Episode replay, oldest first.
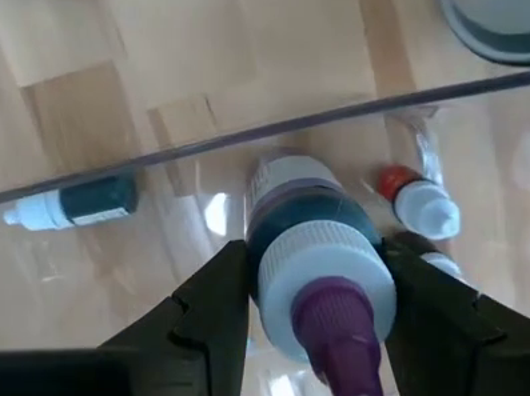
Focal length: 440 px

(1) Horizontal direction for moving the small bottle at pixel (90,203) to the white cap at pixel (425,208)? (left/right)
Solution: Right
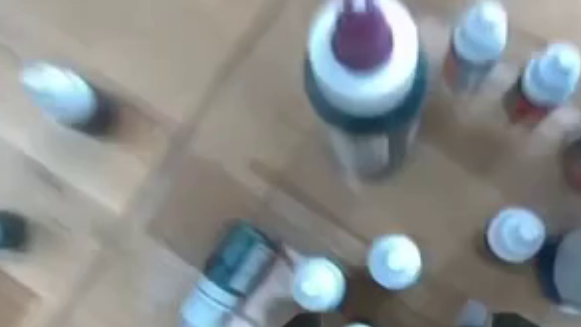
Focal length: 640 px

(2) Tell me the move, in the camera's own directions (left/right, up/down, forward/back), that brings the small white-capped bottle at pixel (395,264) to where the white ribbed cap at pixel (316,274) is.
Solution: Left: 2.6 centimetres, down: 0.3 centimetres, forward: 0.2 centimetres
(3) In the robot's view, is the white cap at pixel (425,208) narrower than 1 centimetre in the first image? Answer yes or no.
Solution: No
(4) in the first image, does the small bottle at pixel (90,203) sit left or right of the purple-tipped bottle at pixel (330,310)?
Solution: Left
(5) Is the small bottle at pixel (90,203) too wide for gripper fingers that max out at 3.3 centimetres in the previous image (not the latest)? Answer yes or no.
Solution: No
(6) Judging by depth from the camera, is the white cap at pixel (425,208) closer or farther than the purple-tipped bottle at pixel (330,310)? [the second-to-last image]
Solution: Farther
